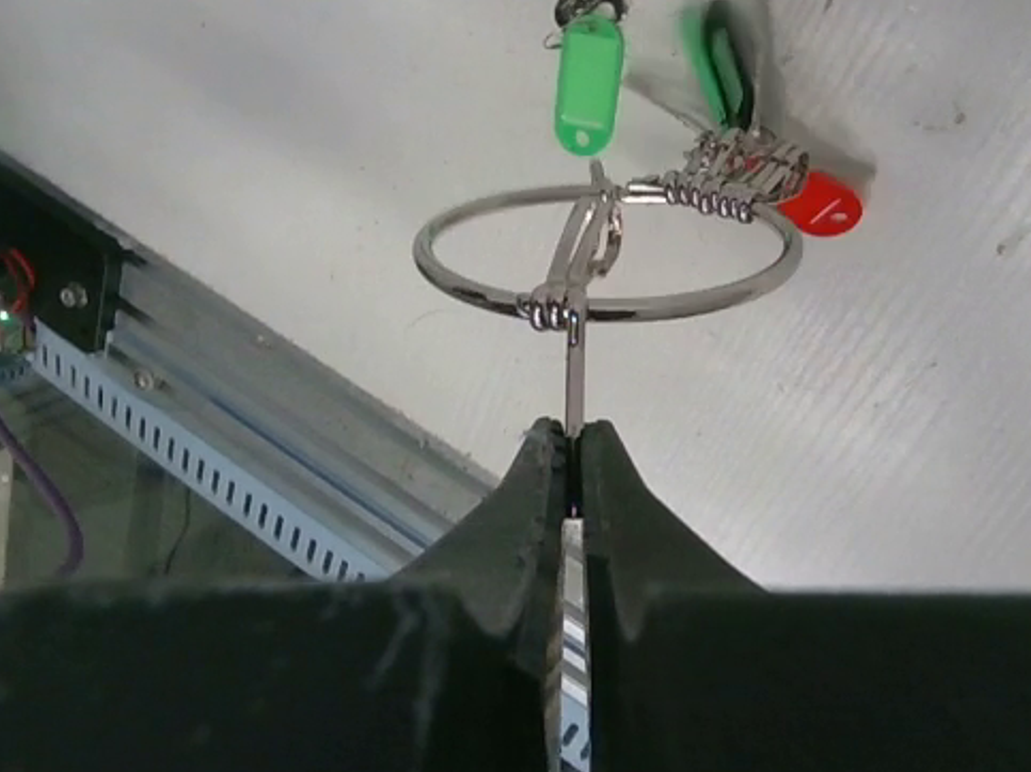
- Scanning the image left to right, which of the red tag at <825, 210> or the green tag at <592, 39> would the arm reach last?
- the red tag
- If the green tag at <592, 39> were turned to face the red tag at <825, 210>, would it be facing to the left or right in the photo?
- right
- If a gradient fades the image to black at its bottom edge, which of the green tag at <592, 39> or the red tag at <825, 210> would be dimmed more?
- the red tag
- With a gradient filter shading the upper part of the frame, which of the green tag at <592, 39> or the red tag at <825, 210> receives heavier shading?
- the green tag
